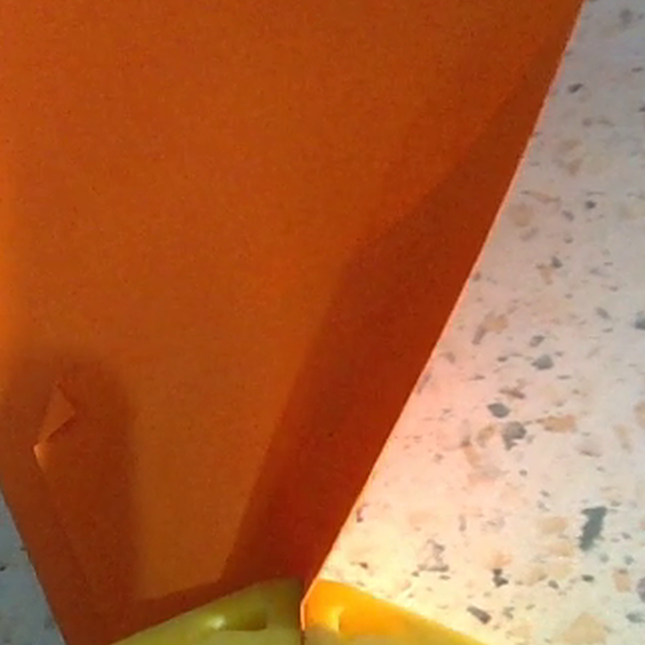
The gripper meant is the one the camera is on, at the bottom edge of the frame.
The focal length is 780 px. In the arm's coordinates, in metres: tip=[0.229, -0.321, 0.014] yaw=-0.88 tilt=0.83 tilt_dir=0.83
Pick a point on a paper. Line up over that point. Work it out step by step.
Paper: at (193, 203)
Spot straight below the gripper: (307, 627)
Offset right in the image ≈ -0.015 m
Offset up in the image ≈ 0.055 m
Image right, in the arm's axes = (cos(yaw), sin(yaw)) = (cos(-0.88), sin(-0.88)) = (0.637, -0.771)
Image up, in the arm's axes = (-sin(yaw), cos(yaw)) = (0.771, 0.637)
Move = offset right * image right + offset up * image up = -0.015 * (0.637, -0.771) + 0.055 * (0.771, 0.637) = (0.033, 0.047) m
Target = tip + move = (0.229, -0.321) + (0.033, 0.047) = (0.262, -0.274) m
Distance to move = sqrt(0.033^2 + 0.047^2) = 0.057 m
Lined up before moving (within 0.02 m)? 0.057 >= 0.02, so no
